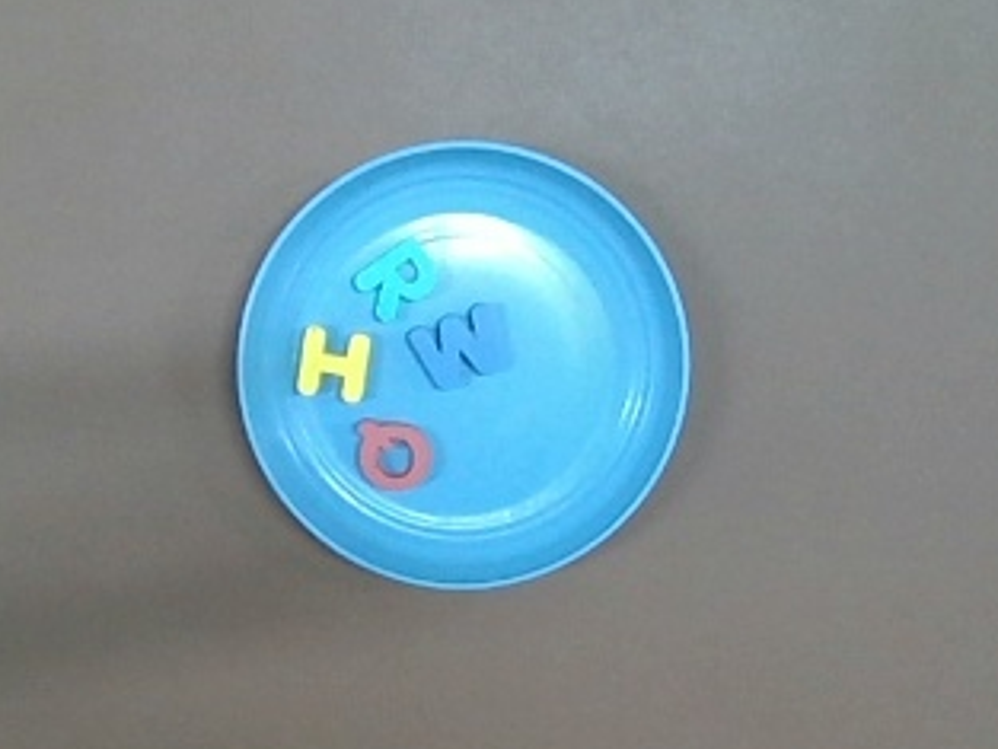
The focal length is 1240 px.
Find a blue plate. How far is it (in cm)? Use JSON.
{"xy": [604, 466], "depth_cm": 55.9}
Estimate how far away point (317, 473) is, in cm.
56.0
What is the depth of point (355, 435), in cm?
56.1
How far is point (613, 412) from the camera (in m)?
0.56
